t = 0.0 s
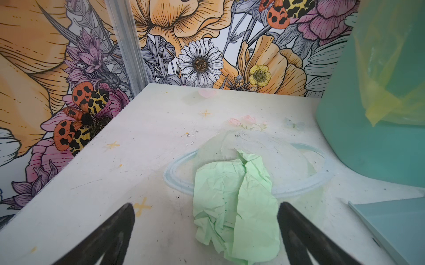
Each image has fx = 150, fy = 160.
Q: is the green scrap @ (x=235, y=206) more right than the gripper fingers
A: Yes.
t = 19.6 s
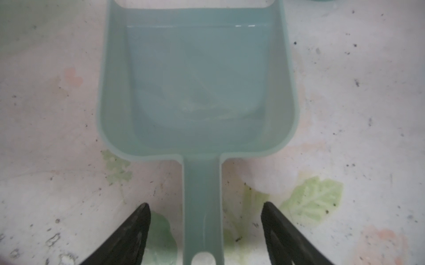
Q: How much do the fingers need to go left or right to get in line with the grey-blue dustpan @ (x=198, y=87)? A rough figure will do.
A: Left: 5 millimetres.
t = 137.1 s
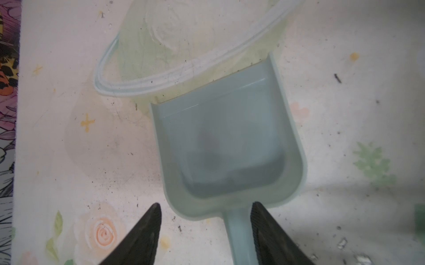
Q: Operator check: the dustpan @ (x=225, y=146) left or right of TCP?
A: Right.
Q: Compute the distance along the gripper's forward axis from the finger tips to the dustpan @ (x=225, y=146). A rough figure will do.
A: Roughly 63 millimetres.
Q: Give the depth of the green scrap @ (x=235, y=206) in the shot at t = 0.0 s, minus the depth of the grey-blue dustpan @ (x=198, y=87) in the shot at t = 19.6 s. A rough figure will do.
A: 84 millimetres.
